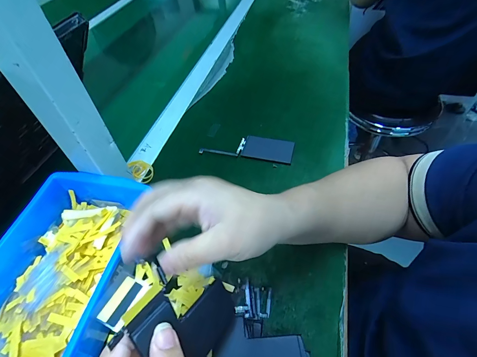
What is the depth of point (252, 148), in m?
0.423
